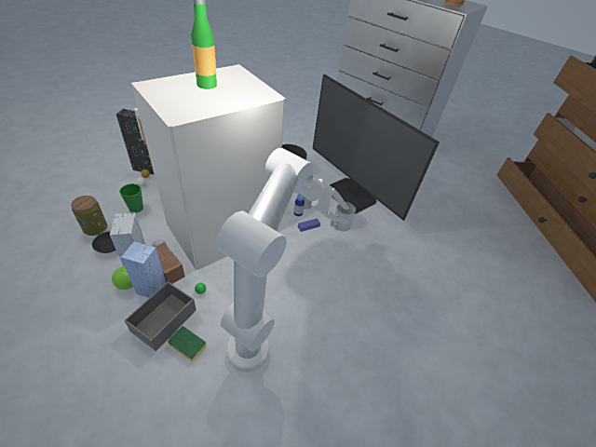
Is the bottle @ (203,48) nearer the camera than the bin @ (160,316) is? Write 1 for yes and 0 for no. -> 1
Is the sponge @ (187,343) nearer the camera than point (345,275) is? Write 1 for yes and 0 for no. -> 1
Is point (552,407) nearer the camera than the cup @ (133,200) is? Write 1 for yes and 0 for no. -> 1
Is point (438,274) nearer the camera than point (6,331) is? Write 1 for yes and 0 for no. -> 0
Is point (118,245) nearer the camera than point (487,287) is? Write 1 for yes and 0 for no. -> 1
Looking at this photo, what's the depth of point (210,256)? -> 1.26 metres
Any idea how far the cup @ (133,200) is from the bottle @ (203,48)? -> 0.72 metres
